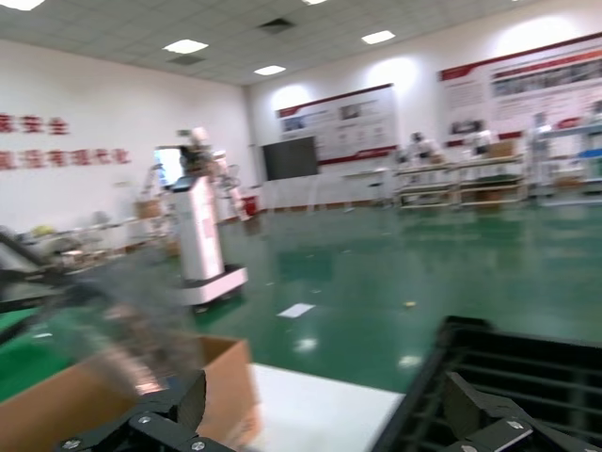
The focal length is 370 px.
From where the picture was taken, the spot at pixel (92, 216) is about 222.5 in away.
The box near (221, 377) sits 21.1 in from the camera.
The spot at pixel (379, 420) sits 23.5 in from the camera.
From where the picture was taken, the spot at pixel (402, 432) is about 15.1 in away.
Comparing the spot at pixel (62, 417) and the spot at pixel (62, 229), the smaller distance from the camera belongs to the spot at pixel (62, 417).
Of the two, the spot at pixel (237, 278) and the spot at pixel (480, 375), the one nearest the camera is the spot at pixel (480, 375).
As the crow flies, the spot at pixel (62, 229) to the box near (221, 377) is 229.7 in.
